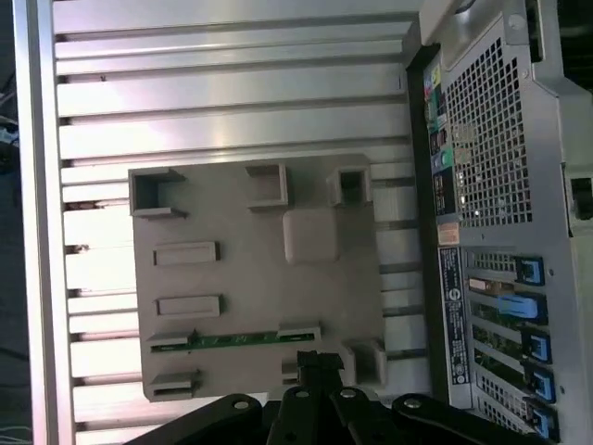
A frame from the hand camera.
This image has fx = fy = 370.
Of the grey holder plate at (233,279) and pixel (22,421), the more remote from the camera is pixel (22,421).
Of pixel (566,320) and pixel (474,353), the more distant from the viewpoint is pixel (474,353).
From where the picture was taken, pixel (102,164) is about 33.7 centimeters away.
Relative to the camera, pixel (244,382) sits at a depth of 32.4 centimeters.
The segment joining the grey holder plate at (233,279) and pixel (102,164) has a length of 16.1 centimeters.
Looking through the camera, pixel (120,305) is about 33.1 centimeters away.
